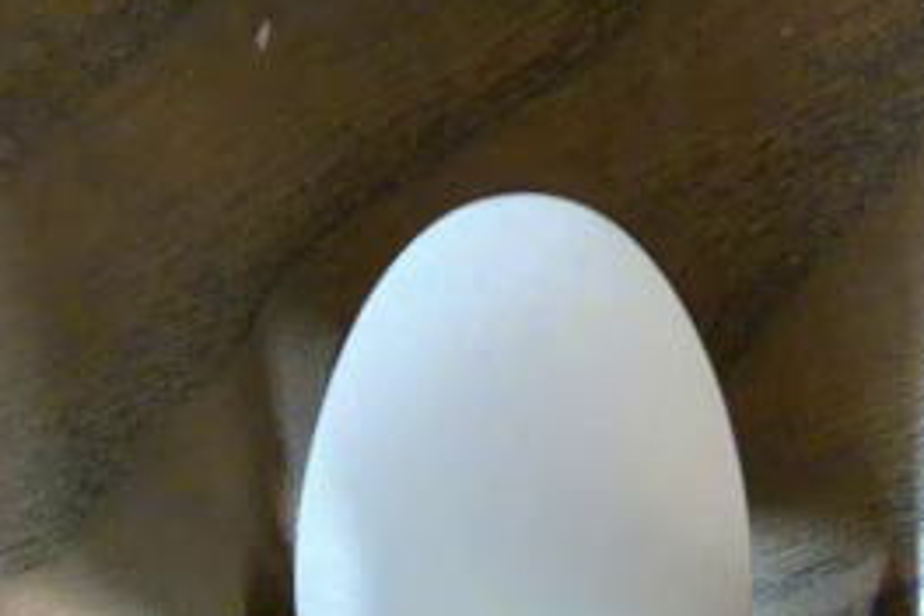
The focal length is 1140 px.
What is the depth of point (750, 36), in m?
0.074
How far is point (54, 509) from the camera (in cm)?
8.9
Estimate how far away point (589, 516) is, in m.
0.081
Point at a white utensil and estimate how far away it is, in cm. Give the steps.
Position in the image: (526, 505)
Opposite edges: (299, 567), (747, 567)
Span in pixels = 747 − 299 = 448 px
True span ≈ 3.4 cm
Depth = focal length × true span / span in pixels = 1140 × 3.4 / 448 = 8.7 cm
